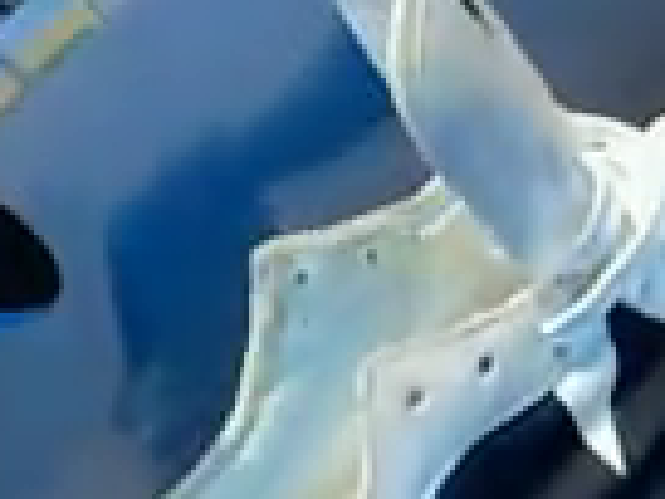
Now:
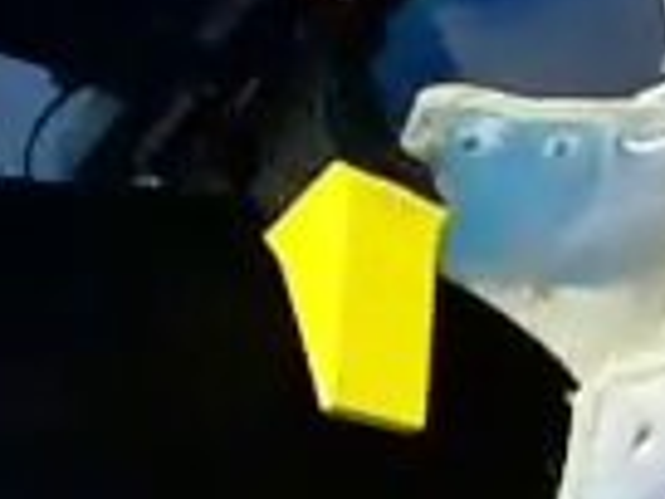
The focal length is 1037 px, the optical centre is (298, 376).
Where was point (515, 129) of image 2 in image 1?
[331, 254]
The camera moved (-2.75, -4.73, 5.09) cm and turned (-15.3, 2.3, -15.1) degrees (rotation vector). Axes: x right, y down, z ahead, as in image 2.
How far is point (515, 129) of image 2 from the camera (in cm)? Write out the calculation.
Same point in image 1: (331, 254)
Lens distortion: too large to triangulate
Estimated depth ≈ 18.1 cm
